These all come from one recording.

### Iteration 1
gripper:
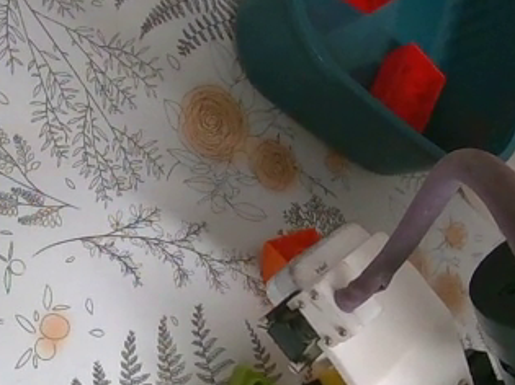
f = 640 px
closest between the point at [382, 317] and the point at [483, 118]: The point at [382, 317].
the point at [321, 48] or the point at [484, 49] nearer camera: The point at [321, 48].
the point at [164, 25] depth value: 31.8 cm.

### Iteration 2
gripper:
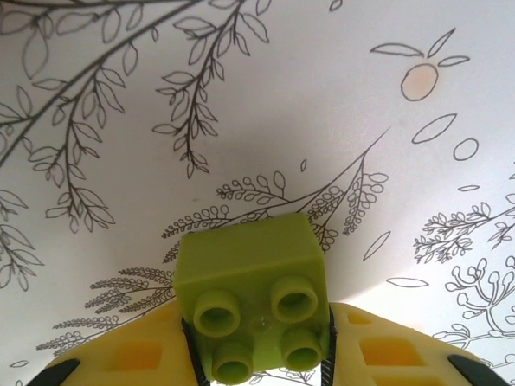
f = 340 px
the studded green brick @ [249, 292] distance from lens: 7.4 cm.
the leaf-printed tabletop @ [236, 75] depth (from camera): 7.1 cm.
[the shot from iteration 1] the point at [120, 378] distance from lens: 27.4 cm.

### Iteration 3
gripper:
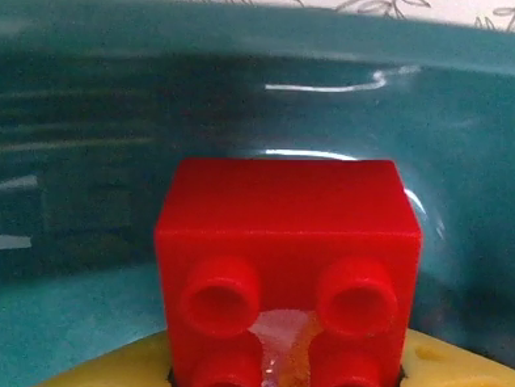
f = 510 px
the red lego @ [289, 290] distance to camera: 6.2 cm.
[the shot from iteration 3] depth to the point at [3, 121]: 10.3 cm.
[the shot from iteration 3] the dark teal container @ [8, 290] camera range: 10.8 cm.
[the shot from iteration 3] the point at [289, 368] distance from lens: 6.8 cm.
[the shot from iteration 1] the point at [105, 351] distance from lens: 27.2 cm.
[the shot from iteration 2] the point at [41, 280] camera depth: 8.7 cm.
